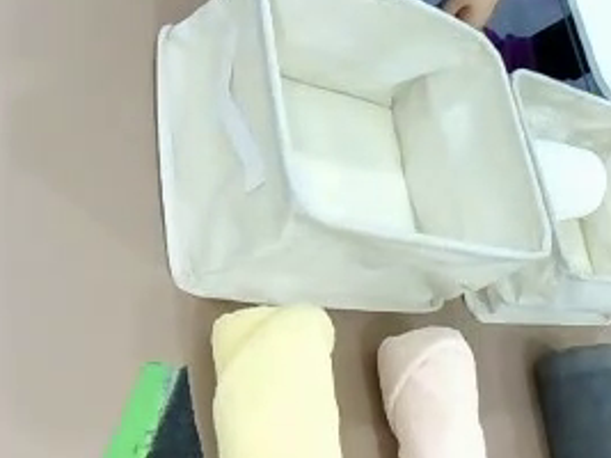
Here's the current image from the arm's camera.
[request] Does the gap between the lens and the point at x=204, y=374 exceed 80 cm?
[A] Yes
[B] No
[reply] [B] No
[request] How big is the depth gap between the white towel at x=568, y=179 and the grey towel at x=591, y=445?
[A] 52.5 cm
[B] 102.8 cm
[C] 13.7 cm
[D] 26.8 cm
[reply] [C] 13.7 cm
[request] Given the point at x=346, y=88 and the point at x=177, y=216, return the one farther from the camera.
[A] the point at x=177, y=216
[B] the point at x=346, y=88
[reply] [B] the point at x=346, y=88
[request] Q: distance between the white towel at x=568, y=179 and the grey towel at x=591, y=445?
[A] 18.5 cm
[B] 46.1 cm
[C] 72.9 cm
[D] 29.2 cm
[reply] [D] 29.2 cm
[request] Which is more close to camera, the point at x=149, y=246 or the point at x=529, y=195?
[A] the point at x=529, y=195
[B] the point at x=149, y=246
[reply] [B] the point at x=149, y=246
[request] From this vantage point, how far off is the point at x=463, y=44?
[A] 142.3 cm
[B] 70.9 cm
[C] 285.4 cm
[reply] [B] 70.9 cm
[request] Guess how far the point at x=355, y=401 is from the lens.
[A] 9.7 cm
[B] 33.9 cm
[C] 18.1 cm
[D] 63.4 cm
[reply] [D] 63.4 cm
